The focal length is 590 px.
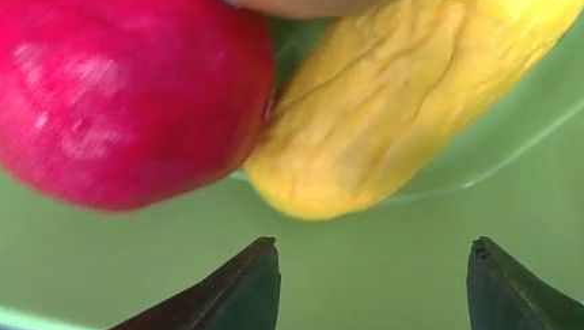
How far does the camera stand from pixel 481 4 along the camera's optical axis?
12.9cm

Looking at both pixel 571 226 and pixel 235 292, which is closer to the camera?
pixel 235 292

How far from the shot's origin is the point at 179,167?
145mm

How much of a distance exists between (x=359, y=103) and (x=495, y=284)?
0.06 metres

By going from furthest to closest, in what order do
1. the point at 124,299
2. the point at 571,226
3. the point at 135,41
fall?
1. the point at 124,299
2. the point at 571,226
3. the point at 135,41

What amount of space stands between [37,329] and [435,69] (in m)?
0.13

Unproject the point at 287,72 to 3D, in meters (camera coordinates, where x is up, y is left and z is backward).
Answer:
(0.027, 0.001, -0.177)

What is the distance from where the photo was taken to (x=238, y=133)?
0.15 m

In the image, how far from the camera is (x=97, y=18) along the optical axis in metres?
0.13

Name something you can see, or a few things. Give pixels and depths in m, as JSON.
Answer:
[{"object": "round red fruit", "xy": [109, 61], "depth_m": 0.129}]

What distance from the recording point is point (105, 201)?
0.489 feet

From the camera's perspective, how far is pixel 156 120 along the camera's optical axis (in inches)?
5.33

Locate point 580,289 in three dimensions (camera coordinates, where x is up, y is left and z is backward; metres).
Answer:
(-0.032, -0.074, -0.142)

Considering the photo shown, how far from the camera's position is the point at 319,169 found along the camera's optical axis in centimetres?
16.6

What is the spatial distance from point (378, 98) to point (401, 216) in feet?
0.22

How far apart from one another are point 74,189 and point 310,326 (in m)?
0.08

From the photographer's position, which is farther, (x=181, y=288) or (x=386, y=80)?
(x=181, y=288)

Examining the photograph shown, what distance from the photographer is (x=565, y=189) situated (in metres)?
0.16
